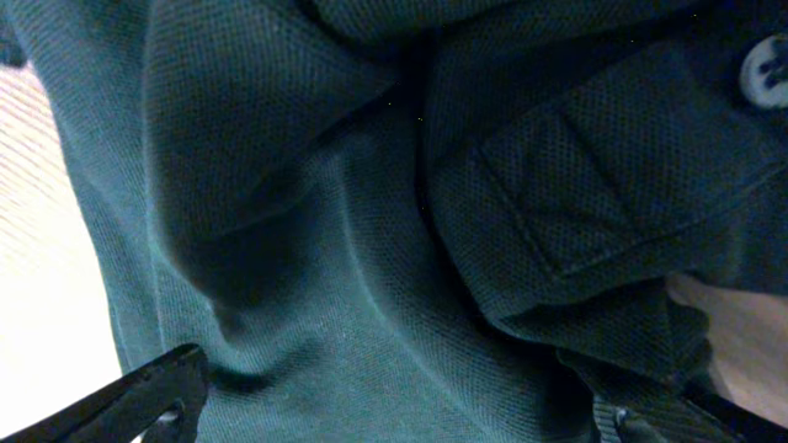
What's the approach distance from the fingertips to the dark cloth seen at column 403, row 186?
5 mm.

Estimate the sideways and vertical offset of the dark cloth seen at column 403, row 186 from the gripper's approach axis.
Right by 2 mm; up by 43 mm.

